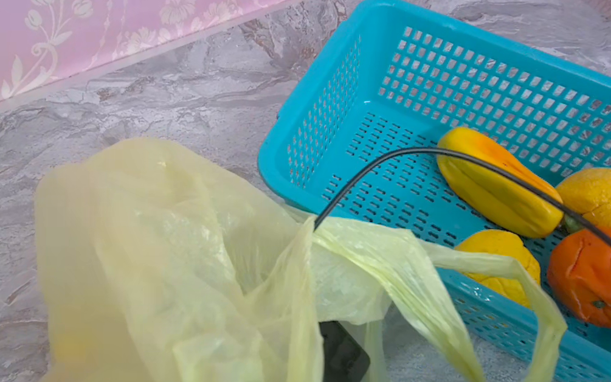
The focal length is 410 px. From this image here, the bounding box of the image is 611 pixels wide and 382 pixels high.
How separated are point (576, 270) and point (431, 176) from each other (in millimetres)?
146

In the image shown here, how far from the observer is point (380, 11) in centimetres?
44.1

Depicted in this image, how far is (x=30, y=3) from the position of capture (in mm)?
395

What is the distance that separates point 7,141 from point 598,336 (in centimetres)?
59.6

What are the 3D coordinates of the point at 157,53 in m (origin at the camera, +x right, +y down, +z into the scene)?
(-0.192, -0.166, 0.504)

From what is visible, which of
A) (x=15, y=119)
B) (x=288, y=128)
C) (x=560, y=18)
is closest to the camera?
(x=288, y=128)

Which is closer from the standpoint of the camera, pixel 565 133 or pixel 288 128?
pixel 288 128

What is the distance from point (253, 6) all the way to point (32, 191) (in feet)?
1.261

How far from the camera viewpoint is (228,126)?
460 mm

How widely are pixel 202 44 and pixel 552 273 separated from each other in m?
0.443

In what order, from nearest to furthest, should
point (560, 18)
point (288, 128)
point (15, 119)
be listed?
point (288, 128), point (15, 119), point (560, 18)

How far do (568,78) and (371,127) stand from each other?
18.0 cm

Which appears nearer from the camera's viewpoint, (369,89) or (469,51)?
(469,51)

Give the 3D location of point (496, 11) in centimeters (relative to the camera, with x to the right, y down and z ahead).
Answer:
(26.7, -24.2, 65.1)

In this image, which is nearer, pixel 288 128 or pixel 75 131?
pixel 288 128

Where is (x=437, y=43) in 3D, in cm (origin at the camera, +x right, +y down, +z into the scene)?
(12.9, -14.0, 44.8)

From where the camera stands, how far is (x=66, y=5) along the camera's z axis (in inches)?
16.58

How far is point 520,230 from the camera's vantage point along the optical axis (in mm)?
426

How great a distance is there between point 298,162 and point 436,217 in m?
0.158

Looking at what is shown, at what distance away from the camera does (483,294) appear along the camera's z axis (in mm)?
287

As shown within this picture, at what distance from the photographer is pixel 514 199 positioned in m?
0.417

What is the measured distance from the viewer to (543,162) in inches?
18.86

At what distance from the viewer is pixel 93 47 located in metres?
0.475
